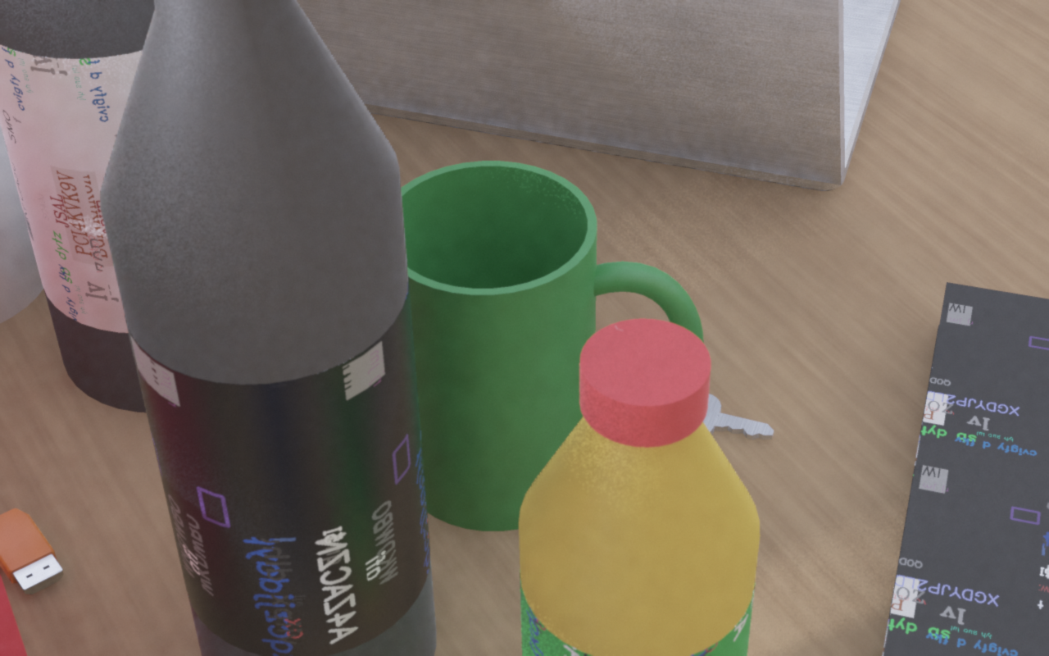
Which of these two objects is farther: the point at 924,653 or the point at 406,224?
the point at 406,224

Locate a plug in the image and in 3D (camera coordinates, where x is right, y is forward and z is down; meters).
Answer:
[26, 553], at (-0.170, 0.574, 0.077)

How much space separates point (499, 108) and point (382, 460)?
313mm

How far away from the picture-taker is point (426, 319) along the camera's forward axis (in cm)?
53.1

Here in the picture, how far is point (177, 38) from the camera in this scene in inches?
15.26

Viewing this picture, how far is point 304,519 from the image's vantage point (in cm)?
45.9

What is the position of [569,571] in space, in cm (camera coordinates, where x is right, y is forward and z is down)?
(1.1, 40.3, 5.8)

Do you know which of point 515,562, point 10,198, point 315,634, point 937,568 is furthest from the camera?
point 10,198

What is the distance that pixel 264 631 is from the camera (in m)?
0.490

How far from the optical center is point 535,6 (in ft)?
2.096

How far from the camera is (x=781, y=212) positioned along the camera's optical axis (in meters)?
0.724

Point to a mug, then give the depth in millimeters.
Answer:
[505, 336], 530 millimeters

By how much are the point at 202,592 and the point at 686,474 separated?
0.172 metres

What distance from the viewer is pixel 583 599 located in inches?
15.84

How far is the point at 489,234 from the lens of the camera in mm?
588

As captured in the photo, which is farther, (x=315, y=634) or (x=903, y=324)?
(x=903, y=324)

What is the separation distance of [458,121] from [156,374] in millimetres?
358

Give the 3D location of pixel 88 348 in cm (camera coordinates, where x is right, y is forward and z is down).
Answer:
(-16.1, 62.2, 0.8)

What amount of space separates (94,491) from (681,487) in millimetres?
287
